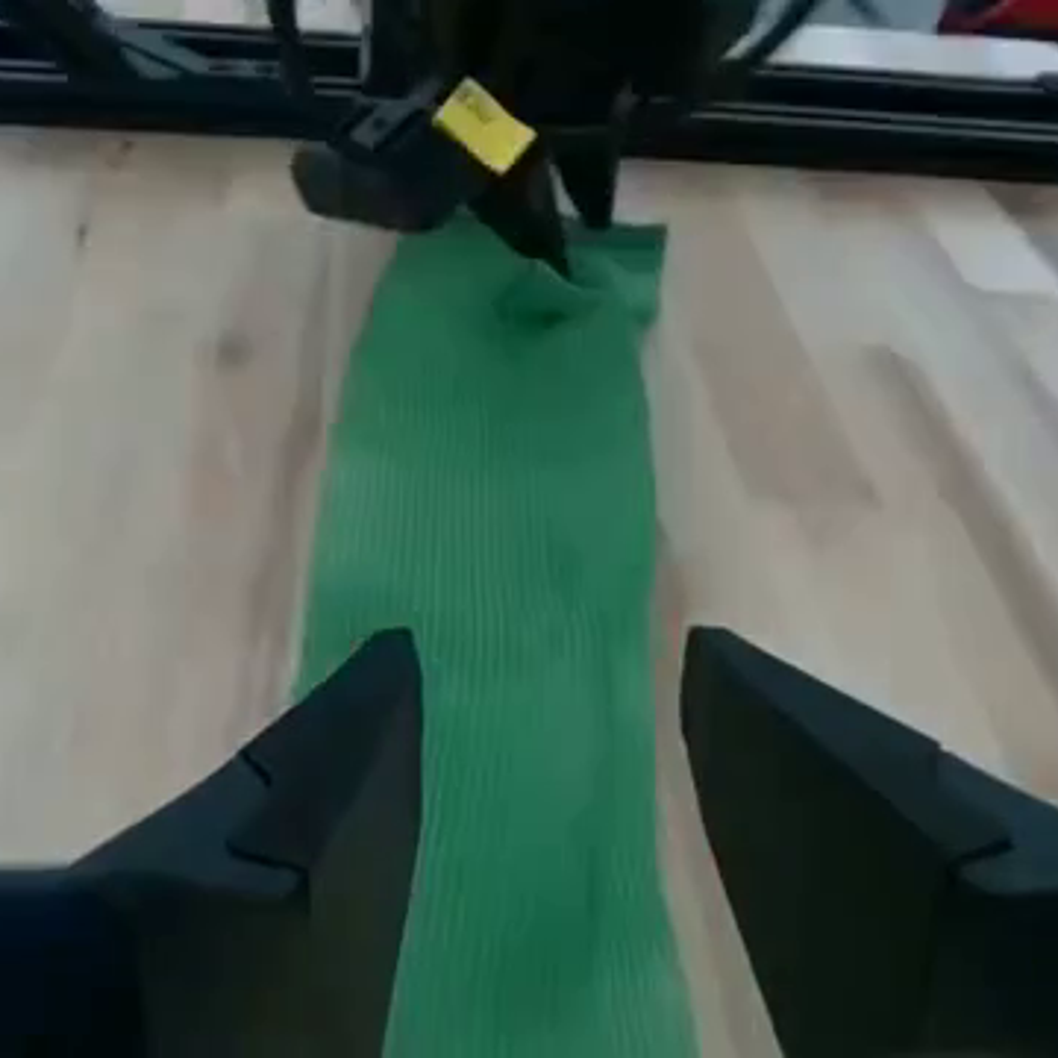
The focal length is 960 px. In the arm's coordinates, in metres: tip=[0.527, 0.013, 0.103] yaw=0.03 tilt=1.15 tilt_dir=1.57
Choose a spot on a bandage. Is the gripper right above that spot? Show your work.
Bandage: pixel (483, 501)
Spot straight below the gripper: (473, 1017)
Offset right in the image ≈ 0.002 m
Offset up in the image ≈ 0.143 m
Image right, in the arm's axes = (cos(yaw), sin(yaw)) = (cos(0.03), sin(0.03)) = (1.000, 0.030)
Image up, in the arm's axes = (-sin(yaw), cos(yaw)) = (-0.030, 1.000)
Move = offset right × image right + offset up × image up = 0.002 × (1.000, 0.030) + 0.143 × (-0.030, 1.000) = (-0.002, 0.143) m
Goal = tip + move = (0.527, 0.013) + (-0.002, 0.143) = (0.525, 0.156) m
Distance to move = √((-0.002)² + 0.143²) = 0.143 m
Lined up (within 0.02 m)? 0.143 ≥ 0.02, so no
